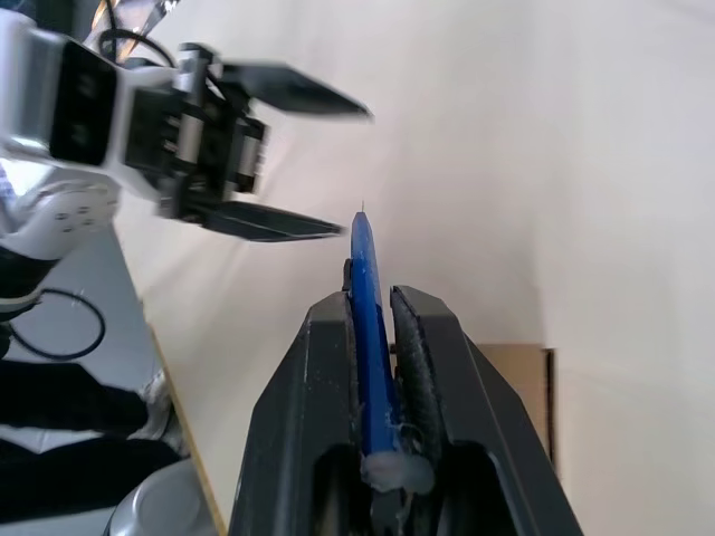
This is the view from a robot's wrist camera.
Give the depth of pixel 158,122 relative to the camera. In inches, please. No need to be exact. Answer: 7 inches.
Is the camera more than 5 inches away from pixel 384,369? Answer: No.
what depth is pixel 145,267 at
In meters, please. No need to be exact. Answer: Somewhere near 0.36 meters.
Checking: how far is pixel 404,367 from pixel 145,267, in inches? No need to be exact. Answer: Close to 13 inches.
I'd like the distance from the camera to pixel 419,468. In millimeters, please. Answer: 62 millimeters from the camera.
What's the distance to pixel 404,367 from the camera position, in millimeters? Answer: Pixel 404,367 sits about 74 millimeters away.
